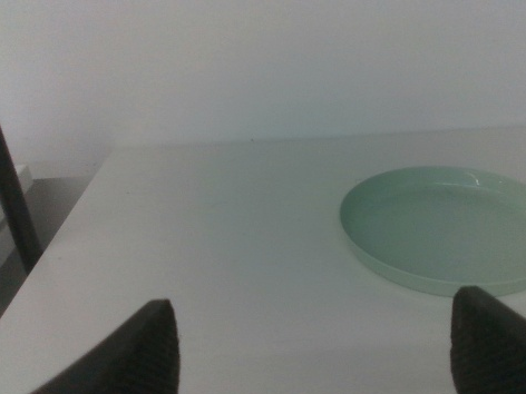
range to the green bowl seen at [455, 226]:
44 cm.
lateral correction for the green bowl:
13 cm right.
